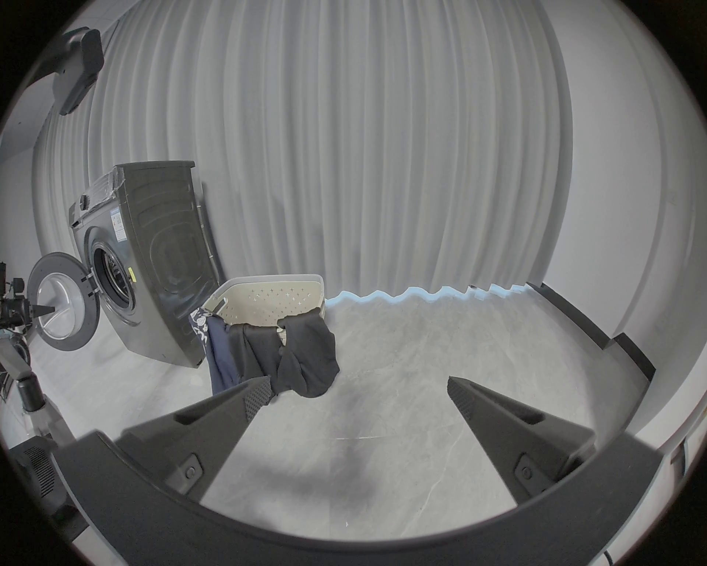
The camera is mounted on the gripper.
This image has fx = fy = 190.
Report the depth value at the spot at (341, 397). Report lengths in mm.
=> I'd estimate 617 millimetres.
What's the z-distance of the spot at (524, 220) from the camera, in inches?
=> The spot at (524, 220) sits about 37.0 inches away.
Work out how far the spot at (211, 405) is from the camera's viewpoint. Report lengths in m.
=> 0.055 metres from the camera.
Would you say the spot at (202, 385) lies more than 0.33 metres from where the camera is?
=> yes
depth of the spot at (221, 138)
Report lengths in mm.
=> Estimated at 715 millimetres.
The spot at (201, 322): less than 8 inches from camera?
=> no
